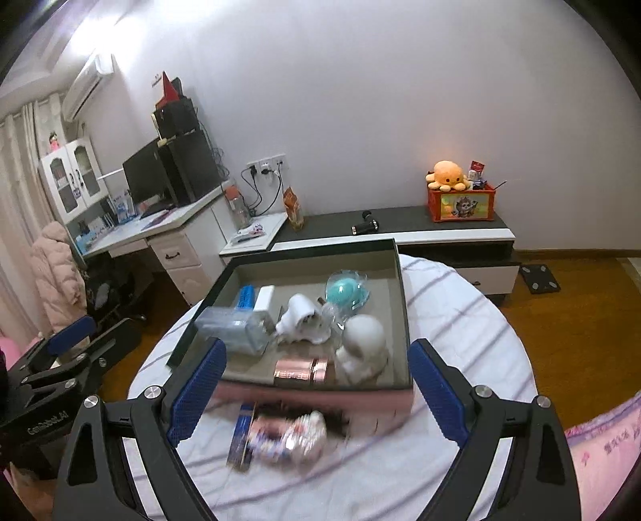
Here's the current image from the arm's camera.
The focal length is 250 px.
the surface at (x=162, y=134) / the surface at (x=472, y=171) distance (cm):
163.7
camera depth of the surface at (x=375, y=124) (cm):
104.4
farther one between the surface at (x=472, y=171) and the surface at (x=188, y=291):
surface at (x=188, y=291)
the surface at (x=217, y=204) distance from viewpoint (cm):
126.3
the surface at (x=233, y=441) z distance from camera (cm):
20.9
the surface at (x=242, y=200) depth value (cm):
137.9
